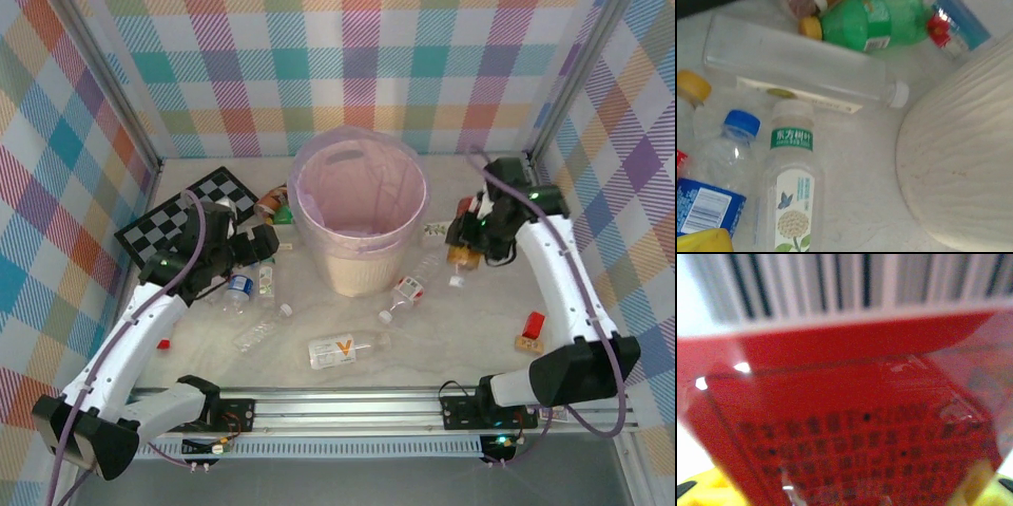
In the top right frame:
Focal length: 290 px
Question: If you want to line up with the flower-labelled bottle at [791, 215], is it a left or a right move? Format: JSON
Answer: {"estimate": "left"}

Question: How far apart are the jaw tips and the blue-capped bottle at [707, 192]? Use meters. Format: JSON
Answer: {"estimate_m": 0.179}

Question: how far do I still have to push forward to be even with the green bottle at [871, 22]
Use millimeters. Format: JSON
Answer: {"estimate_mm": 264}

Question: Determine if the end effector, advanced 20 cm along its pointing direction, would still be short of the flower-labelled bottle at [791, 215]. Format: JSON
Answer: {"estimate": false}

